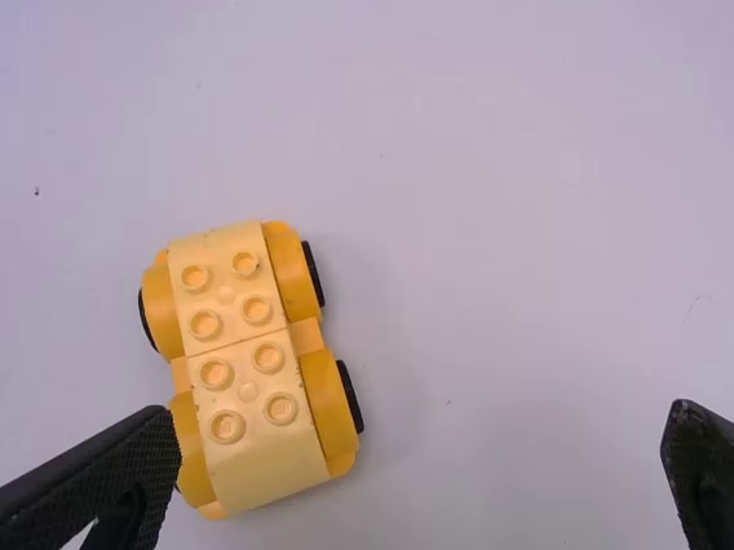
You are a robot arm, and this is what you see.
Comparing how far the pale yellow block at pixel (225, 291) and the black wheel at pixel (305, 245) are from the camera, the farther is the black wheel.
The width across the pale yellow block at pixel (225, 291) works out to 3.1 cm.
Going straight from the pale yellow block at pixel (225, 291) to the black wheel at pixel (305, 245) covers 3.7 cm.
